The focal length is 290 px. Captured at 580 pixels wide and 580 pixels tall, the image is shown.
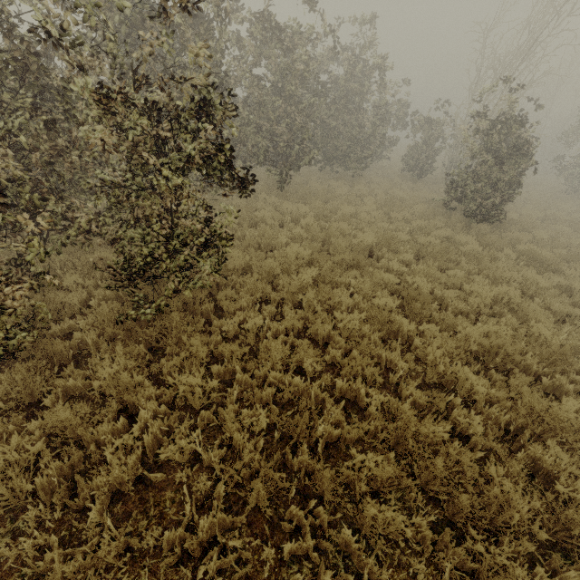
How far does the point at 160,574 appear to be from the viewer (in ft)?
8.72

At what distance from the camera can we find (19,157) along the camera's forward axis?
463 centimetres

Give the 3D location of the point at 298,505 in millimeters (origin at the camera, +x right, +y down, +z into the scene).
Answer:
(96, 2402, 3236)

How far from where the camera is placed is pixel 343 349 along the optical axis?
201 inches

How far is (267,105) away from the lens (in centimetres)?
1113

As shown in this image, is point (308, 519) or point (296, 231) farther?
point (296, 231)

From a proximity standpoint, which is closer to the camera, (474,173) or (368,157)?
(474,173)

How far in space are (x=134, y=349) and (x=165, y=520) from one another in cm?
232

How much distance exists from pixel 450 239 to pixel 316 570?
34.2ft

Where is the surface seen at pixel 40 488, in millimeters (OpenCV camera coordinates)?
(-2479, 1975, 2879)

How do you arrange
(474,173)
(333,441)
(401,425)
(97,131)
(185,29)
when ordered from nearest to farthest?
(97,131) < (401,425) < (333,441) < (185,29) < (474,173)

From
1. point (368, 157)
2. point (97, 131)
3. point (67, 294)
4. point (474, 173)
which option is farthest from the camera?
point (368, 157)

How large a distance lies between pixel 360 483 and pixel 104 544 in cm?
254

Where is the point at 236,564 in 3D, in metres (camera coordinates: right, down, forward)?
(-0.52, 2.62, 2.77)

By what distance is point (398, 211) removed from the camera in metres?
12.1

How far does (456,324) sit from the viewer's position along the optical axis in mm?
5957

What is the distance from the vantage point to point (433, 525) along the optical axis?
3.22m

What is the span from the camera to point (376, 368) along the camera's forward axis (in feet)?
16.8

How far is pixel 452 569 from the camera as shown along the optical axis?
9.57 feet

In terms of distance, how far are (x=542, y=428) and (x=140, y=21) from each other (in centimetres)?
1014

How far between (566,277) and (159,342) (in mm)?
11178

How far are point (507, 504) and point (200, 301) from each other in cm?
511

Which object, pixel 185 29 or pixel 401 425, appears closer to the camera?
pixel 401 425
